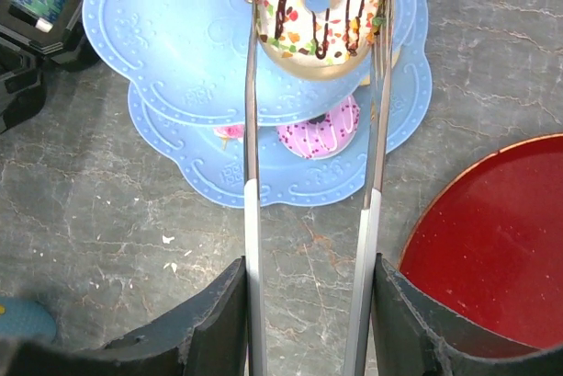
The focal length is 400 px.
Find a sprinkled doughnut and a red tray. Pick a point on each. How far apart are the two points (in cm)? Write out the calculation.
Sprinkled doughnut: pixel (314, 138), depth ≈ 31.3 cm
Red tray: pixel (557, 245), depth ≈ 32.5 cm
Difference across the image ≈ 21.8 cm
Depth difference = 32.5 − 31.3 = 1.2 cm
Distance = √(difference across the image² + depth difference²) = √(21.8² + 1.2²) = 21.8 cm
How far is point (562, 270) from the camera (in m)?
0.32
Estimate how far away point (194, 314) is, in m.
0.09
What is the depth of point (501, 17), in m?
0.35
